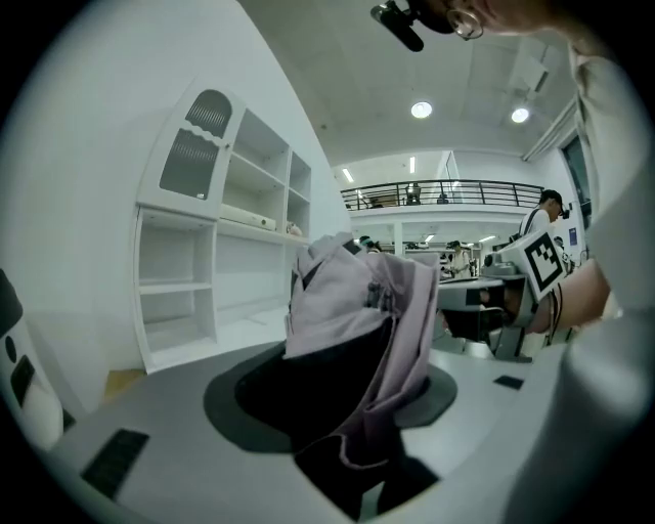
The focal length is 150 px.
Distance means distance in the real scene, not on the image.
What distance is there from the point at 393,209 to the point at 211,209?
13.892ft

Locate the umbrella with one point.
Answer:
(347, 308)

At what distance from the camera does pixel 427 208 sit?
3.477 meters

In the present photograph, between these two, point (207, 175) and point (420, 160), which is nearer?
point (207, 175)

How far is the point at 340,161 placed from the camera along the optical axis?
441.5cm

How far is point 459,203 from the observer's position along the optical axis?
325.3 cm

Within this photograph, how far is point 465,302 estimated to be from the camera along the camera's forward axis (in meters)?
0.137

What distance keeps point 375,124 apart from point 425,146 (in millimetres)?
1573

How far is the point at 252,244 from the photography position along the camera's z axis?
0.929m

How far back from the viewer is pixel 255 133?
70.4 cm

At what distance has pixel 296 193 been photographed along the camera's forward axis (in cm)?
94.7

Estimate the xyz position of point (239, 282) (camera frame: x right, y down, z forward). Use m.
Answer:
(-0.525, 0.119, 0.848)

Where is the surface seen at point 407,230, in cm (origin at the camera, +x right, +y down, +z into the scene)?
(236.3, -95.6, 421.3)

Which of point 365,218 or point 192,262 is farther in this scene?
point 365,218

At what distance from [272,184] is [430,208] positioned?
407.8 centimetres

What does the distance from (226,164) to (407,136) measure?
16.562 ft

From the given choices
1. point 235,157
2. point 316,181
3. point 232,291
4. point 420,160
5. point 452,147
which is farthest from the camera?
point 420,160

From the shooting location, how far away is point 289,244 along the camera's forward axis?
1.133 meters
